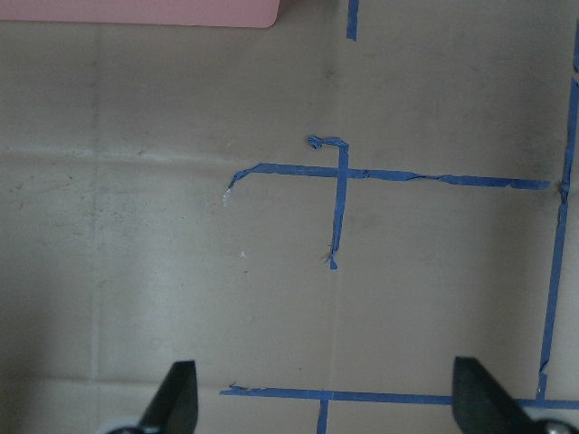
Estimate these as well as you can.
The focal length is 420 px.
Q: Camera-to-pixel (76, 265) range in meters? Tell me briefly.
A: Approximately 0.436 m.
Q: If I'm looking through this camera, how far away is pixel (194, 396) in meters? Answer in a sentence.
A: It's 0.144 m away.
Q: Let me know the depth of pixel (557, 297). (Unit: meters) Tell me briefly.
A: Estimated at 0.452 m.
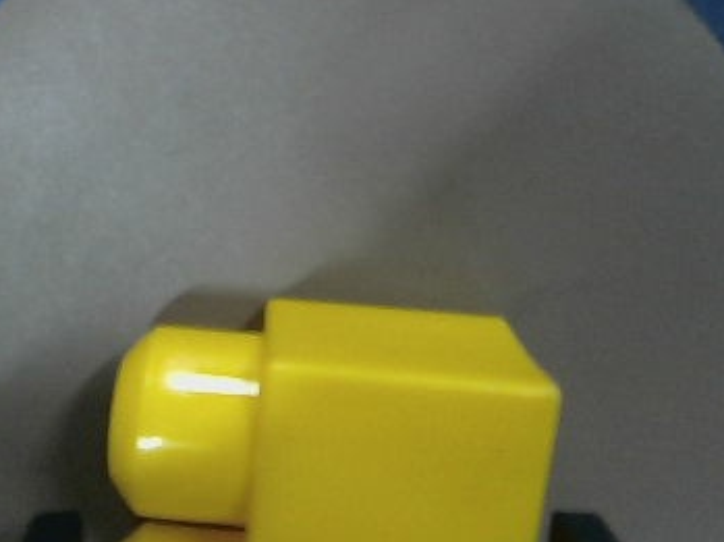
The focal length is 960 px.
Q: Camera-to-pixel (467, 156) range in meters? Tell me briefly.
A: Approximately 0.148 m.
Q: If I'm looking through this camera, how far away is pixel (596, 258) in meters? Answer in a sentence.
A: It's 0.154 m away.
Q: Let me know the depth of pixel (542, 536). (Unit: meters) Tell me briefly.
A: Estimated at 0.166 m.
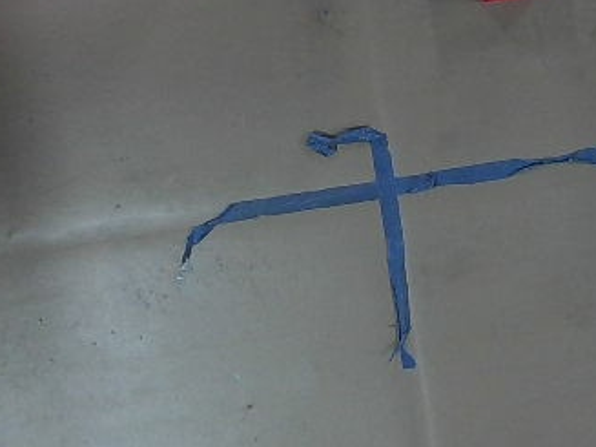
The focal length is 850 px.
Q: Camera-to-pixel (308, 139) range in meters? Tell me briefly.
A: Approximately 0.458 m.
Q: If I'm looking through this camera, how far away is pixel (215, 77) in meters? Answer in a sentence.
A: It's 0.459 m away.
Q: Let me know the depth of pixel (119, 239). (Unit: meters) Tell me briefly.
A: Estimated at 0.475 m.
